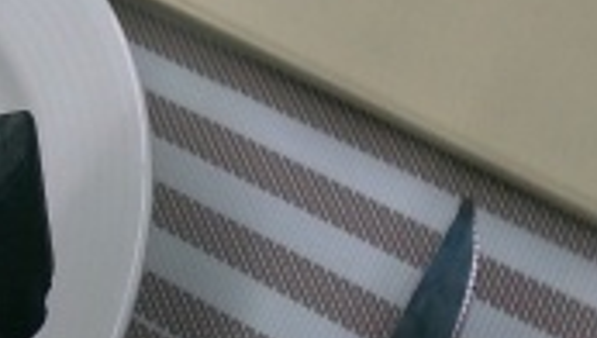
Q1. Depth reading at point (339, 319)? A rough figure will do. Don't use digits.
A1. seven inches

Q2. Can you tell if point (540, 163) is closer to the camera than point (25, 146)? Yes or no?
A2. no

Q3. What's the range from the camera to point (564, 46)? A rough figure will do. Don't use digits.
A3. eight inches

